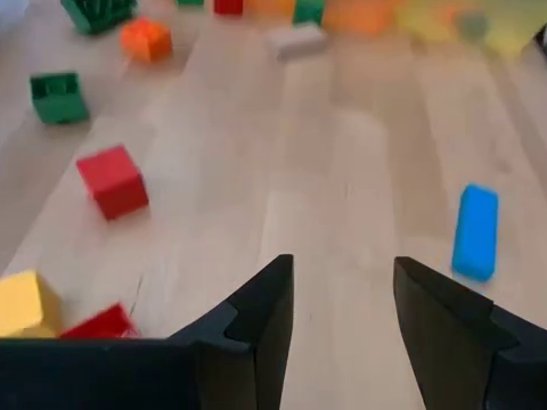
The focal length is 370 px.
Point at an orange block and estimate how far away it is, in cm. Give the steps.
Location: (146, 34)
Endpoints: (121, 39), (170, 39)
Span in pixels = 170 - 121 = 49 px
Real span ≈ 4.2 cm
Depth = focal length × real span / span in pixels = 370 × 4.2 / 49 = 31.7 cm
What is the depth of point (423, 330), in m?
0.082
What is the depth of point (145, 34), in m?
0.327
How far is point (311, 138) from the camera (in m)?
0.311
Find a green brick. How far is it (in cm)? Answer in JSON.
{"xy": [60, 107], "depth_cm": 26.5}
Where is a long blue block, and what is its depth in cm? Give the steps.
Location: (475, 234)
Endpoints: (455, 229), (496, 235)
Span in pixels = √((496 - 455)² + (235 - 229)²) = 41 px
Real span ≈ 2.9 cm
Depth = focal length × real span / span in pixels = 370 × 2.9 / 41 = 26.2 cm
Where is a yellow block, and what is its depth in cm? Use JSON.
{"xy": [9, 306], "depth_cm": 16.7}
